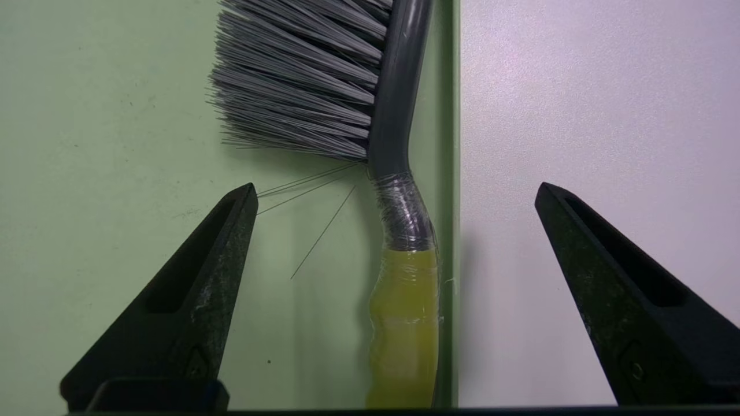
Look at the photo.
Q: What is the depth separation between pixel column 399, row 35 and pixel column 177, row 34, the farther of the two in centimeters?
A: 4.0
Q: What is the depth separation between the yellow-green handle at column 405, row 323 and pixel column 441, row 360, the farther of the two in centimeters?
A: 3.6
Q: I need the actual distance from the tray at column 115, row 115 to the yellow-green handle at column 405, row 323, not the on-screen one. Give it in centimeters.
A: 16.3
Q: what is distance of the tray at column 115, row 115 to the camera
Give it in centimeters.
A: 17.5
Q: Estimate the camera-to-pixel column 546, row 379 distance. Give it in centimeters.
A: 17.3
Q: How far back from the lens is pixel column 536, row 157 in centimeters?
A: 17.0
